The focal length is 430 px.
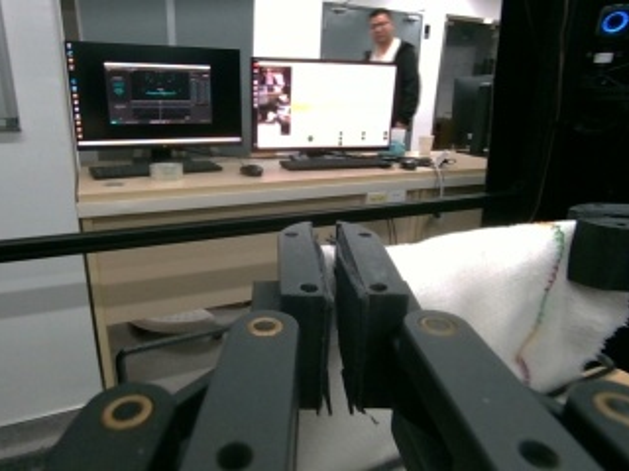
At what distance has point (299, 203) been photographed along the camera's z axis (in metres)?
1.43

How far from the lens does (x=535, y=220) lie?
1468 millimetres

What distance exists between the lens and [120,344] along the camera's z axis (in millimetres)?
1693

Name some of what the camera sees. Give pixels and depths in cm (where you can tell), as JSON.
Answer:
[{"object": "person", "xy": [394, 59]}, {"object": "white towel", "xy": [492, 295], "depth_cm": 16.1}, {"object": "wooden desk", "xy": [256, 185], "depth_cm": 134.4}]

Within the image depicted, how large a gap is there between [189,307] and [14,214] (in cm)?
57.7

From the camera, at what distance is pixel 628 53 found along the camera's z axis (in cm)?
131.5

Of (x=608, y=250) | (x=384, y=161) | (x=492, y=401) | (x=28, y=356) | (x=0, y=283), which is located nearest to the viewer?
(x=492, y=401)

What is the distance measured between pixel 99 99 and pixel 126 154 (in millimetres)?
274

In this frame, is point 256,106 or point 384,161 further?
point 384,161

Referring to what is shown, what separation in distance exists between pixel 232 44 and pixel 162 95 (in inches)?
17.94

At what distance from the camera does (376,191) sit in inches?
61.44

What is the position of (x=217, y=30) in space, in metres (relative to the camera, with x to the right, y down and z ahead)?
(-0.405, -0.852, 1.735)

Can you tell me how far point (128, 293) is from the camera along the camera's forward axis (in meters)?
1.27

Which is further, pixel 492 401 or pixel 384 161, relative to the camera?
pixel 384 161

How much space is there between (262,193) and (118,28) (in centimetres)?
91.4

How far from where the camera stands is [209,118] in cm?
161.0

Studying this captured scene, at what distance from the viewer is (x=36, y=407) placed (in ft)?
3.91

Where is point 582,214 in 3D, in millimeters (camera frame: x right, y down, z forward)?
(102, -8, 171)
